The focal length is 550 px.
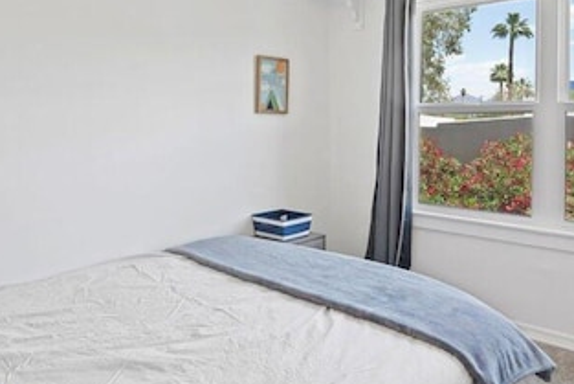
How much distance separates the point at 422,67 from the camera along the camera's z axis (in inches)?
140

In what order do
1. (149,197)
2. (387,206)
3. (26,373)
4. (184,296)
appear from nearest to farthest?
(26,373) < (184,296) < (149,197) < (387,206)

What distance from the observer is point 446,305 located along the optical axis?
1899mm

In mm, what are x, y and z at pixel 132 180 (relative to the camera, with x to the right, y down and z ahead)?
(-797, -64, 2784)

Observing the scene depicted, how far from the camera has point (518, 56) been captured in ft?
10.4

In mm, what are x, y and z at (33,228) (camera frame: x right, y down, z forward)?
(-1132, 157, 2409)

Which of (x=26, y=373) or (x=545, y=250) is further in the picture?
(x=545, y=250)

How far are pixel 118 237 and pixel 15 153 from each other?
0.68 metres

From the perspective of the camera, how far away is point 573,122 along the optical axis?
118 inches

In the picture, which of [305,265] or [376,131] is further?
[376,131]

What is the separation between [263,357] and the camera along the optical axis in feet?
5.15

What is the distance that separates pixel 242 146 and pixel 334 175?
888 mm

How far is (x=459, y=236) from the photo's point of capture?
3411 mm

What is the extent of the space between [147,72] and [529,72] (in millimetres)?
2126

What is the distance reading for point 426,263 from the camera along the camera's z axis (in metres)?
3.56

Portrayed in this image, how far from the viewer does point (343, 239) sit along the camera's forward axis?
3.95m

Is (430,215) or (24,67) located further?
(430,215)

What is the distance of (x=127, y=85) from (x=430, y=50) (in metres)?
1.97

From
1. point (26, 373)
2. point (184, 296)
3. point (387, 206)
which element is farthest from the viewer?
point (387, 206)

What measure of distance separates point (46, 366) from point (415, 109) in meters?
2.73

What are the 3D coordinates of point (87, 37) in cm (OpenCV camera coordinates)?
(-96, -74, 249)

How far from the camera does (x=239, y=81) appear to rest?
325 centimetres

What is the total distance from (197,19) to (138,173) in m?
0.93
